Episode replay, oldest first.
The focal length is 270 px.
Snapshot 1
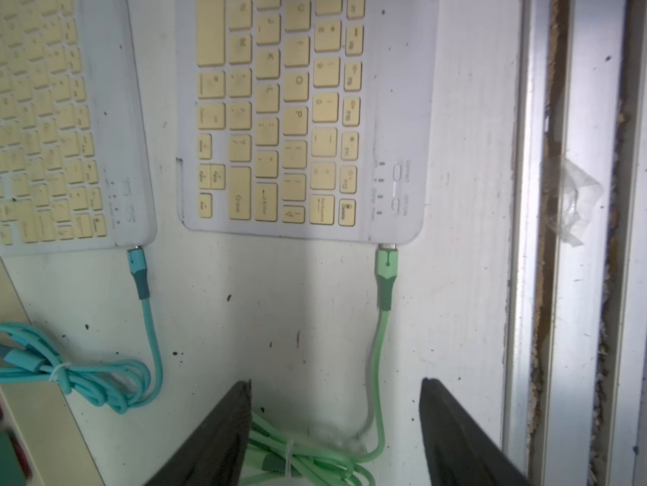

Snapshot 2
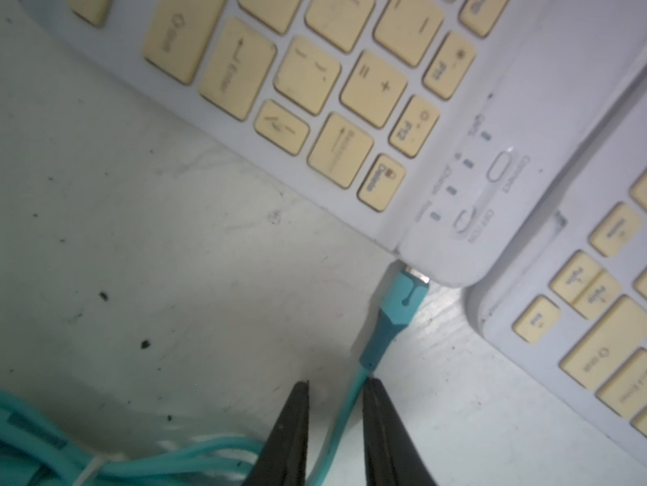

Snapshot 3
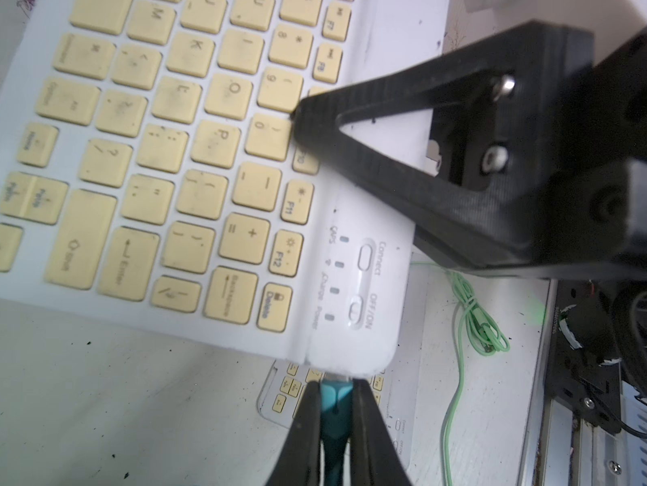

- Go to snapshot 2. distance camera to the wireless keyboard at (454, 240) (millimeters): 80
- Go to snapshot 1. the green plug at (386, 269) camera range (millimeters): 148
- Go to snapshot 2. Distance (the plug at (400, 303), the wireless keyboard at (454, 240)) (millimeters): 24
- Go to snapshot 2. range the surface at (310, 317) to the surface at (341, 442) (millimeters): 47
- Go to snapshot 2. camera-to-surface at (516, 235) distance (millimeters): 79
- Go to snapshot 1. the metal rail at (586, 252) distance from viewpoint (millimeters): 127
